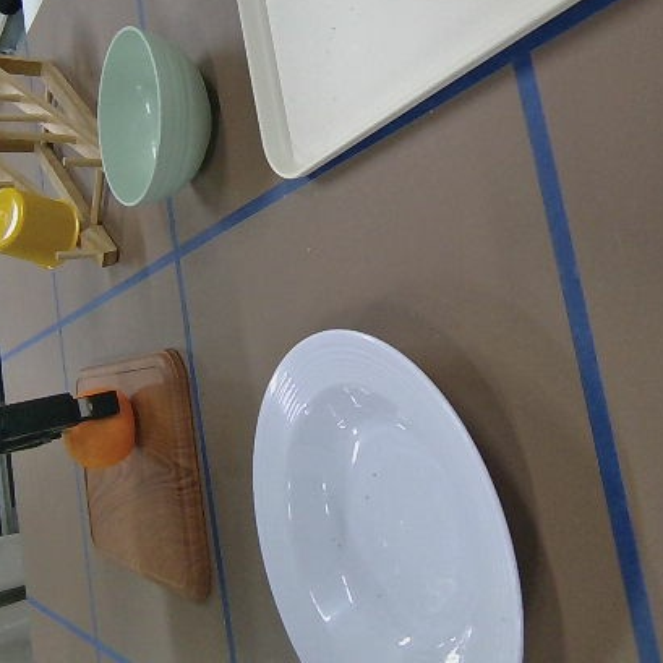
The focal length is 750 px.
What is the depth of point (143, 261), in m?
0.717
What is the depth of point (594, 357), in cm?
30.9
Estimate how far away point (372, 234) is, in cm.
42.5
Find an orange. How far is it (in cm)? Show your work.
Pixel: (96, 443)
Opposite edges: (76, 459), (133, 414)
Apparent size = sqrt((133 - 76)^2 + (459 - 414)^2) = 73 px
Physical size: about 6.6 cm
Depth = focal length * physical size / apparent size = 750 * 6.6 / 73 = 67.8 cm
